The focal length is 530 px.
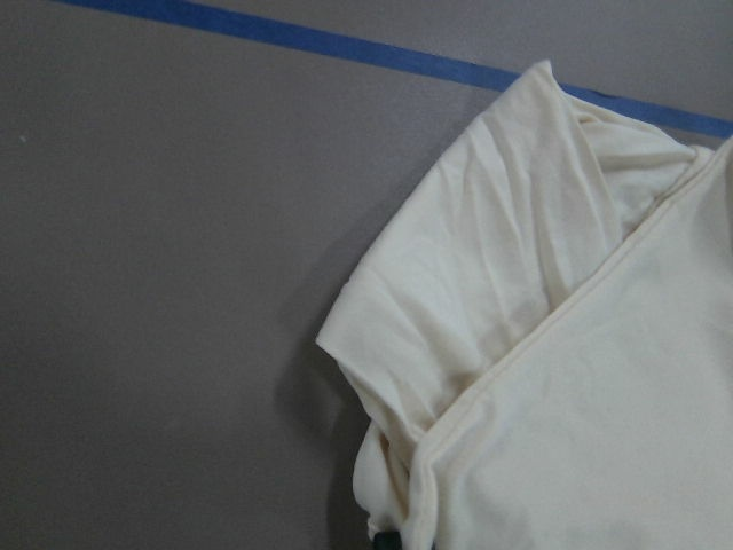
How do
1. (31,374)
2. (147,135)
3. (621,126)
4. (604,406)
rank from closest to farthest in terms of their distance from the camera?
(31,374) < (147,135) < (604,406) < (621,126)

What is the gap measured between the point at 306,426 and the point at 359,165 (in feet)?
0.30

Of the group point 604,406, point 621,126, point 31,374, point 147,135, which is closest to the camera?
point 31,374

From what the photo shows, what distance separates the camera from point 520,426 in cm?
18.0

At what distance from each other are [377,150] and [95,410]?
0.12 metres

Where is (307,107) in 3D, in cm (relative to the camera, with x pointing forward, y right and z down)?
(19.0, -2.1, -6.1)

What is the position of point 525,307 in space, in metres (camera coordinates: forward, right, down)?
(0.194, 0.058, 0.011)

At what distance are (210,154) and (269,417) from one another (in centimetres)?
8.8

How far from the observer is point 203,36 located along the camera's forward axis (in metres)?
0.18

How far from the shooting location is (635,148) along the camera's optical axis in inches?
8.62

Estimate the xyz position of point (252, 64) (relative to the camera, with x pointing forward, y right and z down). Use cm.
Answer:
(18.8, -4.0, -7.5)

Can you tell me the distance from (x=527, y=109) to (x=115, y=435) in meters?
0.18

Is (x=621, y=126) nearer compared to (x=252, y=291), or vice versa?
(x=252, y=291)

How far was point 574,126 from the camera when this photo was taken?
0.660ft

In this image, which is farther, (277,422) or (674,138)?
(674,138)

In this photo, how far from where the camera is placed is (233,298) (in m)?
0.17

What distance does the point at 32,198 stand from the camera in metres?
0.16

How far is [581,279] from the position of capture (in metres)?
0.20

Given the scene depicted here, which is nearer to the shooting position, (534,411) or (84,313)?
(84,313)

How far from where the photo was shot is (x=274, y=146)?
0.18 metres

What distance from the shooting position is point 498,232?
19.8cm

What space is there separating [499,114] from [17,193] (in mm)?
166

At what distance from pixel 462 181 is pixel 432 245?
0.03 m
